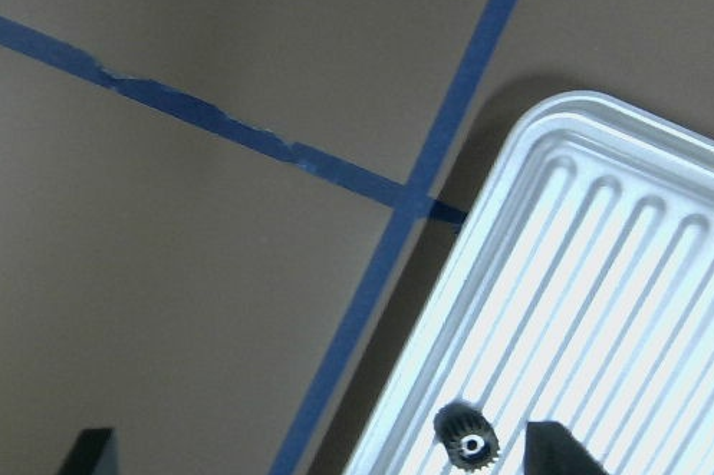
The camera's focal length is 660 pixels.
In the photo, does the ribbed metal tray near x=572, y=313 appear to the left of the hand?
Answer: No
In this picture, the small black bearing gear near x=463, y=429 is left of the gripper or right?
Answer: From what I can see, right.
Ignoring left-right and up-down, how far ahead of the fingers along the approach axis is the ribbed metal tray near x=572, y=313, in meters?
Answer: About 0.107 m.
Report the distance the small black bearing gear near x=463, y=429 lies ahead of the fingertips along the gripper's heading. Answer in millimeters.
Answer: 102 mm forward.
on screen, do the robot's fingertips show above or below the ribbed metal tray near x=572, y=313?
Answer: The robot's fingertips appear below the ribbed metal tray near x=572, y=313 in the 2D image.
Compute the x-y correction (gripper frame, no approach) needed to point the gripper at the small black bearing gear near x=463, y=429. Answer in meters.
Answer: Go 0.066 m right and 0.043 m down.
